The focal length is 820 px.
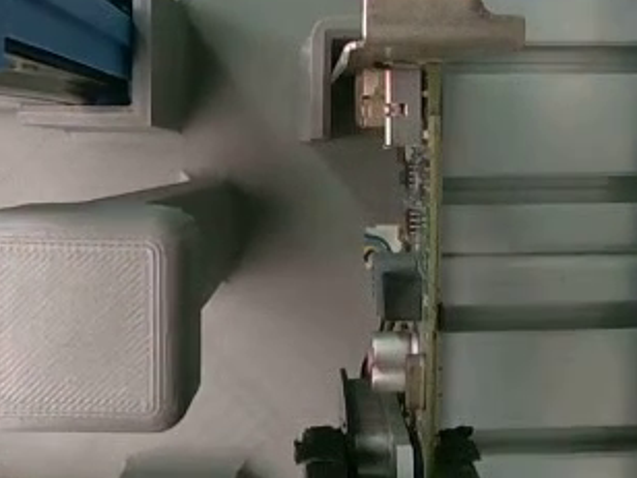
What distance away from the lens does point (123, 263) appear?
0.10m

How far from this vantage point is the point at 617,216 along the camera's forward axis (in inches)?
9.79

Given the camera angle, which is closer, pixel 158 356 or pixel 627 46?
pixel 158 356

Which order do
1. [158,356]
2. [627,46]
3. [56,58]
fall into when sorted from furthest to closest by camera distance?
[627,46]
[56,58]
[158,356]

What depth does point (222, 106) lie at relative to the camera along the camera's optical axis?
9.55 inches

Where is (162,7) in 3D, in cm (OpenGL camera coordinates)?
(-4.1, 6.1, -21.2)

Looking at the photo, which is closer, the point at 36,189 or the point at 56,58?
the point at 56,58

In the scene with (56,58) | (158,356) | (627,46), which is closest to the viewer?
(158,356)

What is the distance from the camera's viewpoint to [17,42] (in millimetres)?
137

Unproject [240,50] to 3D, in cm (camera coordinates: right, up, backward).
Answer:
(-2.3, 5.6, -24.1)

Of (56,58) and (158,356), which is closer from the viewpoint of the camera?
(158,356)

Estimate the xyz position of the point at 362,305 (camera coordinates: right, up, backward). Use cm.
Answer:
(1.4, -2.0, -24.9)

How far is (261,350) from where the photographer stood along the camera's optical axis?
0.25 m

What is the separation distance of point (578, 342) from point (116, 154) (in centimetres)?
15.3

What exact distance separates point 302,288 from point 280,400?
35 mm

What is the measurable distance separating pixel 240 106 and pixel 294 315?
6.5 cm

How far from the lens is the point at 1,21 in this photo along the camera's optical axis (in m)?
0.12

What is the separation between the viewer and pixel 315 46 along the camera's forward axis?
204 millimetres

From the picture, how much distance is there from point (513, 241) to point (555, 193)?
19 millimetres

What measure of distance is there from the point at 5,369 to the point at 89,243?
0.78 inches

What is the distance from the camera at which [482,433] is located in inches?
10.11

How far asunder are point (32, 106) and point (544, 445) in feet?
0.59

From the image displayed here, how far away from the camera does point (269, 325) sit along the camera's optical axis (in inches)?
9.81
